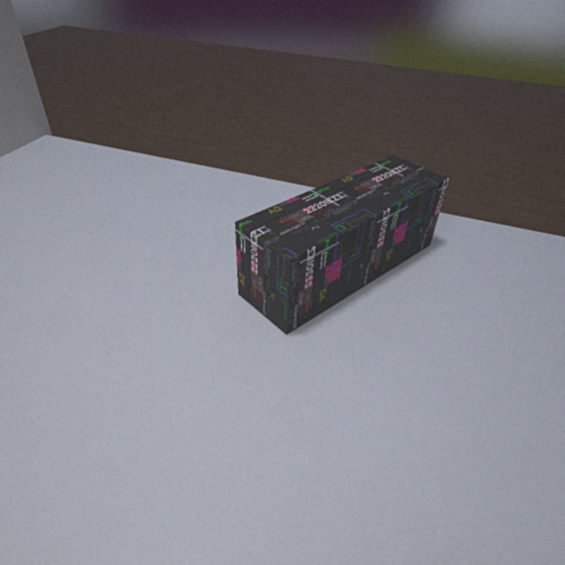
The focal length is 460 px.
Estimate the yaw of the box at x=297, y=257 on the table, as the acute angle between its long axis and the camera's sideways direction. 41 degrees
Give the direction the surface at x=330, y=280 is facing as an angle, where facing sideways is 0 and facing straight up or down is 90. 0 degrees
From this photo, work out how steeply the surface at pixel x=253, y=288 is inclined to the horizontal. 90 degrees
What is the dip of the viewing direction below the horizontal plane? 40 degrees
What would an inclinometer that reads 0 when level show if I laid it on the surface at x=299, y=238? 0 degrees
